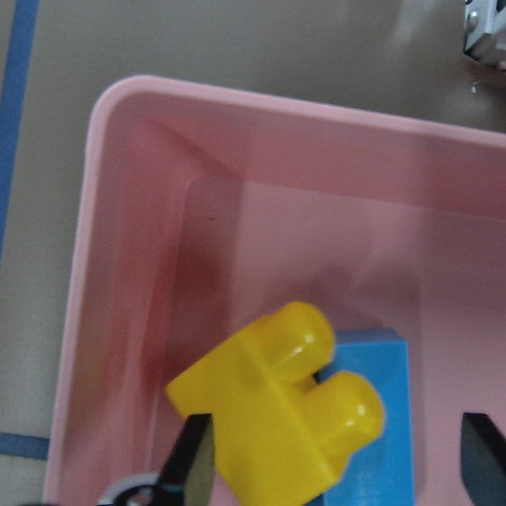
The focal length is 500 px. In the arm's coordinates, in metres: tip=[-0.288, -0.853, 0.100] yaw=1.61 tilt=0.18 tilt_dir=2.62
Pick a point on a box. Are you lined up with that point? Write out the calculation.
Box: pixel (232, 204)
Spot straight below the gripper: (336, 417)
Offset right in the picture ≈ -0.038 m
Offset up in the picture ≈ 0.084 m
Picture right, in the arm's axes = (cos(yaw), sin(yaw)) = (cos(1.61), sin(1.61)) = (-0.039, 0.999)
Picture up, in the arm's axes = (-sin(yaw), cos(yaw)) = (-0.999, -0.039)
Move = offset right × picture right + offset up × picture up = -0.038 × (-0.039, 0.999) + 0.084 × (-0.999, -0.039) = (-0.082, -0.041) m
Target = tip + move = (-0.288, -0.853) + (-0.082, -0.041) = (-0.370, -0.894) m
Length of the move = √((-0.082)² + (-0.041)²) = 0.092 m
Lined up (within 0.02 m)? 0.092 ≥ 0.02, so no
